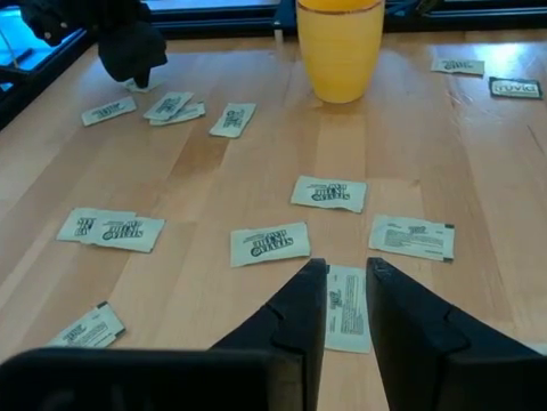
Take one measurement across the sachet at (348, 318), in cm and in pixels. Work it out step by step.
Physical size ≈ 6.1 cm
Opposite edges: (348, 267), (348, 352)
Size in pixels = 352 - 267 = 85 px
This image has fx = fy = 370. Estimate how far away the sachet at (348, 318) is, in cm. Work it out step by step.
Depth = focal length * physical size / size in pixels = 370 * 6.1 / 85 = 26.6 cm
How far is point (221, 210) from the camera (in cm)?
32.5
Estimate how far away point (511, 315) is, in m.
0.241
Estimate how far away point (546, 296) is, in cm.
24.8
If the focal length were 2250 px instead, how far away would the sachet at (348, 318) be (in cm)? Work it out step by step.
Depth = focal length * physical size / size in pixels = 2250 * 6.1 / 85 = 161.5 cm
